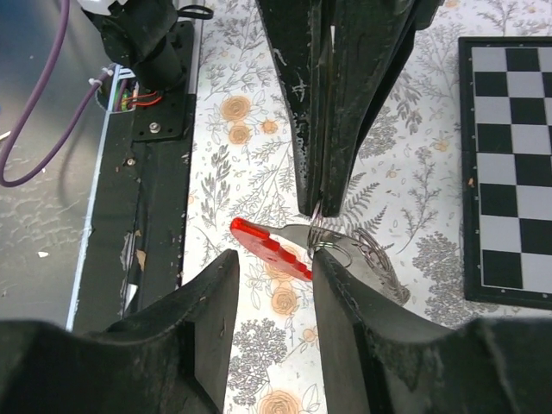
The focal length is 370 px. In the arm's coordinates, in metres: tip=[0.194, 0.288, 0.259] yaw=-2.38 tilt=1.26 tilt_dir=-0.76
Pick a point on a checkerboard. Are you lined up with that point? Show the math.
Checkerboard: at (551, 86)
Where the gripper would land if lowered straight down: (313, 320)
Error right in the image ≈ 0.274 m
Error up in the image ≈ 0.243 m
Image right, in the arm's axes = (cos(yaw), sin(yaw)) = (cos(-2.38), sin(-2.38)) = (-0.724, -0.690)
Image up, in the arm's axes = (-sin(yaw), cos(yaw)) = (0.690, -0.724)
Move = error right · image right + error up · image up = 0.274 · (-0.724, -0.690) + 0.243 · (0.690, -0.724) = (-0.031, -0.365) m
Goal = tip + move = (0.194, 0.288) + (-0.031, -0.365) = (0.163, -0.077) m
Length of the move = √((-0.031)² + (-0.365)²) = 0.366 m
Lined up (within 0.02 m)? 0.366 ≥ 0.02, so no
